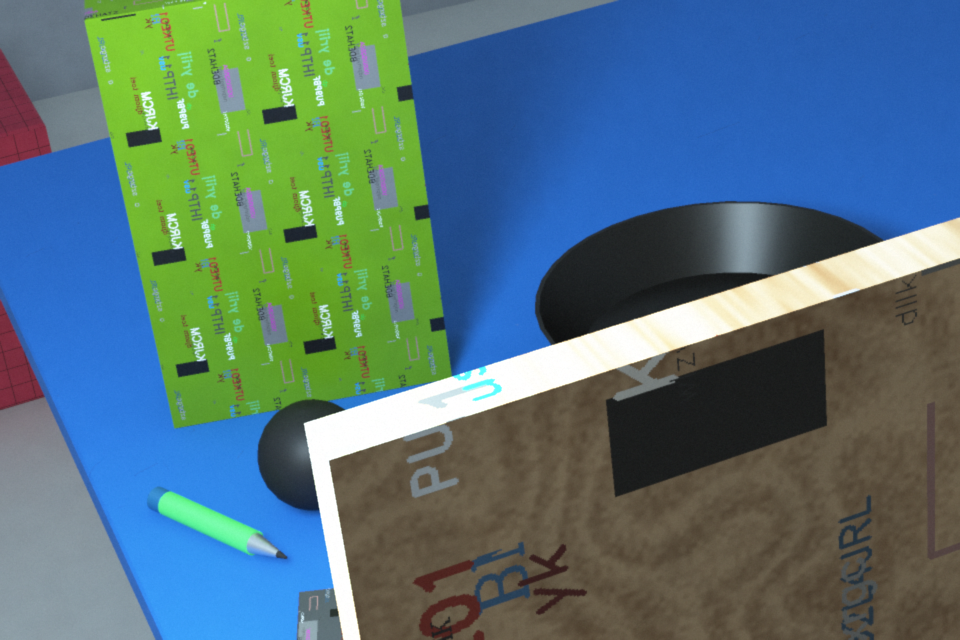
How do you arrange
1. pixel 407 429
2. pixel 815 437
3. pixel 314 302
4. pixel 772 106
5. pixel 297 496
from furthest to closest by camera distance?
pixel 772 106 > pixel 314 302 > pixel 297 496 > pixel 815 437 > pixel 407 429

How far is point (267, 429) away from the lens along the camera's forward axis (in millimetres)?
1286

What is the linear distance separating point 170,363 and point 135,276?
0.730 feet

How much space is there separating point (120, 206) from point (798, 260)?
1.781 ft

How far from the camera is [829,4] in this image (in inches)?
73.40

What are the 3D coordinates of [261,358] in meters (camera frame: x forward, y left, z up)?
(1.386, 0.140, -0.025)

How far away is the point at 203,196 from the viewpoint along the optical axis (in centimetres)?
132.2

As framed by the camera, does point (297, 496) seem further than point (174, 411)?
No

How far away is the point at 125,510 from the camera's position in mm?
1330

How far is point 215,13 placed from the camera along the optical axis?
1265 mm

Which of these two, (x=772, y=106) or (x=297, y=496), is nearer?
(x=297, y=496)

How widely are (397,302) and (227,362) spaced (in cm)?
11.5

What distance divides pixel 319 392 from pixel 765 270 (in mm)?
319

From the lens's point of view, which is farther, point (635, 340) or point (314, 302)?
point (314, 302)

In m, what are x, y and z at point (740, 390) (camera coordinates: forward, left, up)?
(0.612, -0.074, -0.020)

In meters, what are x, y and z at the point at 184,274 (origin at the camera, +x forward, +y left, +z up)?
(1.347, 0.184, 0.028)

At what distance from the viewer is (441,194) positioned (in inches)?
64.63

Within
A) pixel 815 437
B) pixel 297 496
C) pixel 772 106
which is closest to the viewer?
pixel 815 437

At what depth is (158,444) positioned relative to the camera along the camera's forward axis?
1.39 metres

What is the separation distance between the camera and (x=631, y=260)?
58.22 inches

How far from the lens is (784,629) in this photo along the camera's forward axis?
66.2 cm

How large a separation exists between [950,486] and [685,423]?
103mm

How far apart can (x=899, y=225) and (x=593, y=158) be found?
0.845ft
